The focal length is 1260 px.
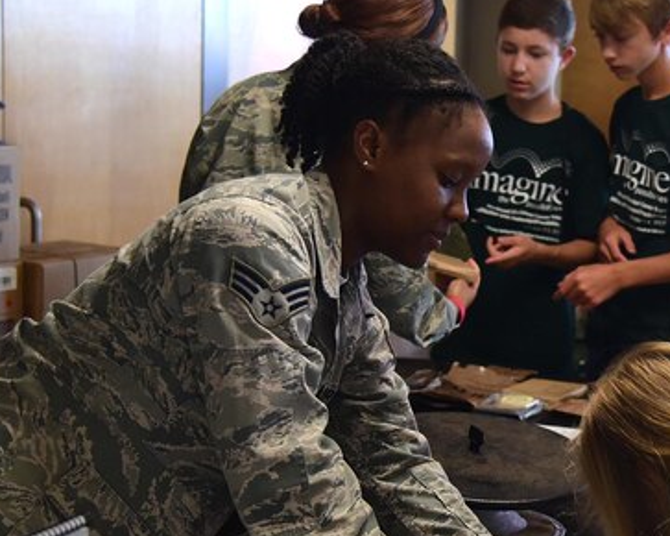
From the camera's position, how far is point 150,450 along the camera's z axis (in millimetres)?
1261

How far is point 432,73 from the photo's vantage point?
133cm

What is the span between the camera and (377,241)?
1361mm

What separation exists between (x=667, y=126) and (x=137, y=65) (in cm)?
157

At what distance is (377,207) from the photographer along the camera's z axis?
134 cm

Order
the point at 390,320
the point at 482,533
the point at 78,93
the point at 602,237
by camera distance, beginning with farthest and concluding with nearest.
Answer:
1. the point at 78,93
2. the point at 602,237
3. the point at 390,320
4. the point at 482,533

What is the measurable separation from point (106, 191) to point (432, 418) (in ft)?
5.67

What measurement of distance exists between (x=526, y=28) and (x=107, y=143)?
1.26 m

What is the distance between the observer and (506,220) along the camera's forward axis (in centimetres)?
265

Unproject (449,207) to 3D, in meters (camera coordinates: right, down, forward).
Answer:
(0.12, -0.06, 1.33)

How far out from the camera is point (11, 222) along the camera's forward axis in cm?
273

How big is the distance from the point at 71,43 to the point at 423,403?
1.57 meters

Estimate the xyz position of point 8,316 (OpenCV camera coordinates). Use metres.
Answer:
(-0.68, 0.10, 2.73)

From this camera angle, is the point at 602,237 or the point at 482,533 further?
the point at 602,237

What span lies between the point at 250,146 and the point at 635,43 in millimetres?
867

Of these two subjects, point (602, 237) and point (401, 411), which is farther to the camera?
point (602, 237)

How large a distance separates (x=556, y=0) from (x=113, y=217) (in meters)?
1.37

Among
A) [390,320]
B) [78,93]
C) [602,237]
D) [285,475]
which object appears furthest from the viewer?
[78,93]

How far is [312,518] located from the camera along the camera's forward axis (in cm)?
117

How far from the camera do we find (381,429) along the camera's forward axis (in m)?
1.47

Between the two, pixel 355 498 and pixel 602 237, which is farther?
pixel 602 237

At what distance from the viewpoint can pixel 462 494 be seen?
1.55m

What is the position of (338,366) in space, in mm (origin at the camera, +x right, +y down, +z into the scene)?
(5, 112, 1423)
